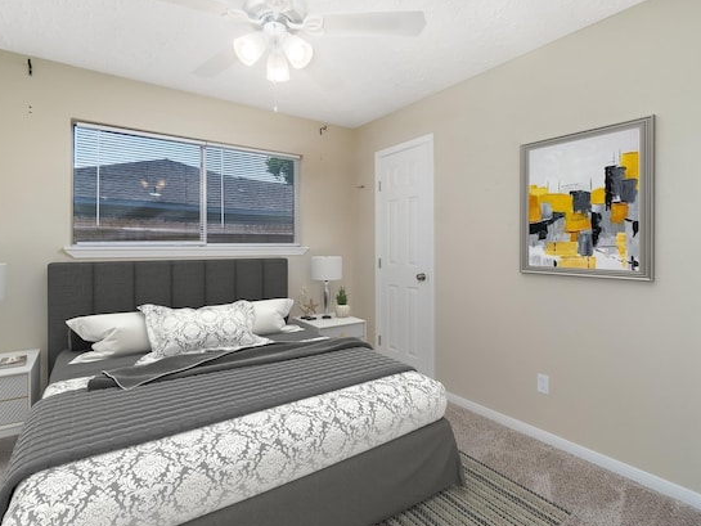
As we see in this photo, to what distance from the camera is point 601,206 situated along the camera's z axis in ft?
7.51

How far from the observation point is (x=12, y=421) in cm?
221

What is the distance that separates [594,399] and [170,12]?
3.40 m

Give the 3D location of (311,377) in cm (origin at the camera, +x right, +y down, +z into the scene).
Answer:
(-19, 58, 196)

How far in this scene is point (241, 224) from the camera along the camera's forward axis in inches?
148

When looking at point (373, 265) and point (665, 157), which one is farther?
point (373, 265)

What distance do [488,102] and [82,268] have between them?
10.7 ft

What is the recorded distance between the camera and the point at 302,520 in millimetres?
1541

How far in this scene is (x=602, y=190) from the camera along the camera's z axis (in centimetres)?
228

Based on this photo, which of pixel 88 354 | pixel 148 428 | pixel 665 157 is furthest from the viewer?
pixel 88 354

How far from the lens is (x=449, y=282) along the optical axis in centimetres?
330

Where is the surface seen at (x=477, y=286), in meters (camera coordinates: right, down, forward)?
(1.01, 0.18, 3.07)

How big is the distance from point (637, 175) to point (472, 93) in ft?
4.59

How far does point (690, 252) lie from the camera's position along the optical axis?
198 cm

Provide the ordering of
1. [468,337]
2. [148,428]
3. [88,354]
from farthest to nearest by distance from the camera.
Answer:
[468,337] > [88,354] > [148,428]

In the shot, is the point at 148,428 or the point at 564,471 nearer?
the point at 148,428

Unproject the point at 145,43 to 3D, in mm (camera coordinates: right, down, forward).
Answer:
(-1342, -1444, 2544)

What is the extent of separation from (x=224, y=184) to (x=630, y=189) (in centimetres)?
315

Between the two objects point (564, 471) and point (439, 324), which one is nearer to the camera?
point (564, 471)

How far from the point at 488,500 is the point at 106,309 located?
111 inches

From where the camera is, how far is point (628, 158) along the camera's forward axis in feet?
7.16

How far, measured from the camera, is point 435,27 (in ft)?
7.71

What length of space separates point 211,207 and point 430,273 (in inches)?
82.3
